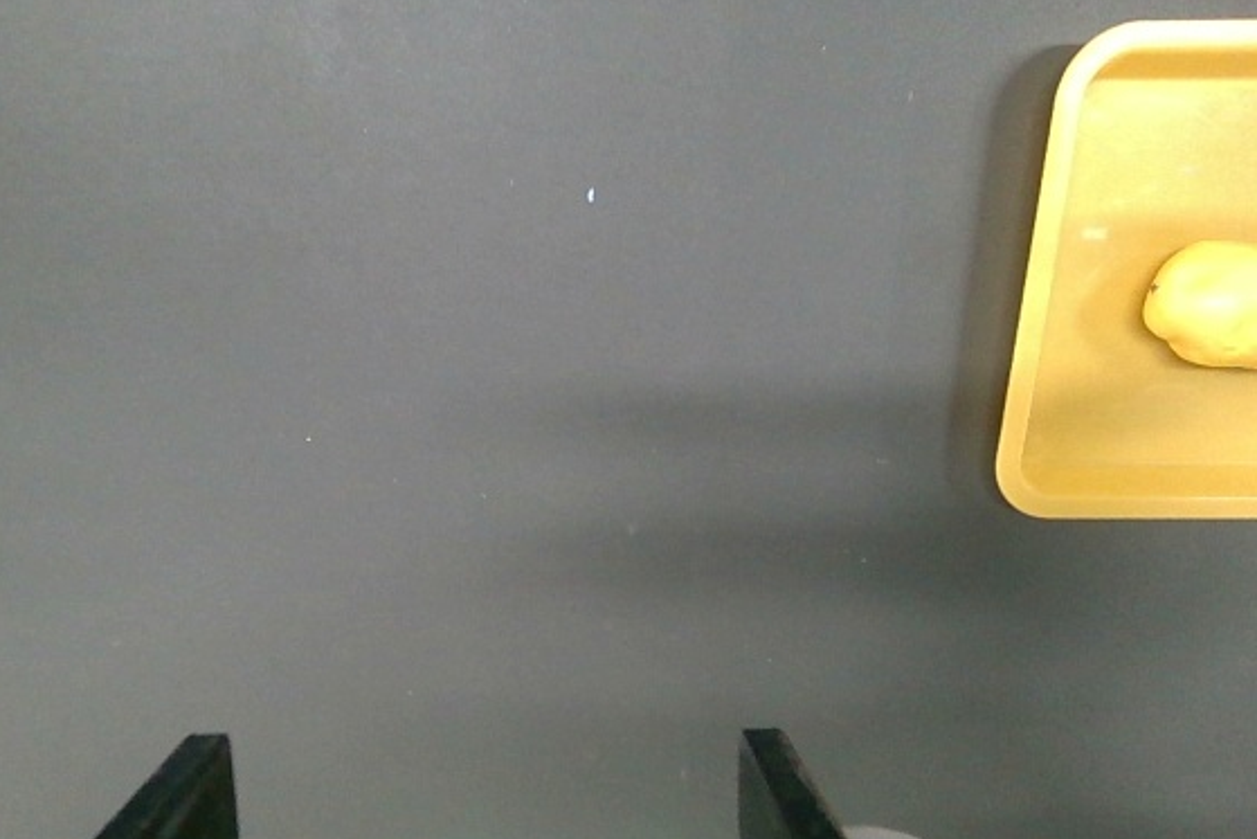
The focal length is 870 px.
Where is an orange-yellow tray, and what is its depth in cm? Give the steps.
Location: (1118, 428)
Edge pixels: (1126, 25), (1126, 516)
Size in pixels = 516 − 25 = 491 px
Physical size ≈ 26.4 cm
Depth = focal length × physical size / size in pixels = 870 × 26.4 / 491 = 46.8 cm
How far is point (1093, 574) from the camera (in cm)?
54.3
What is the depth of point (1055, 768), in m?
0.586
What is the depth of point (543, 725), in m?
0.580
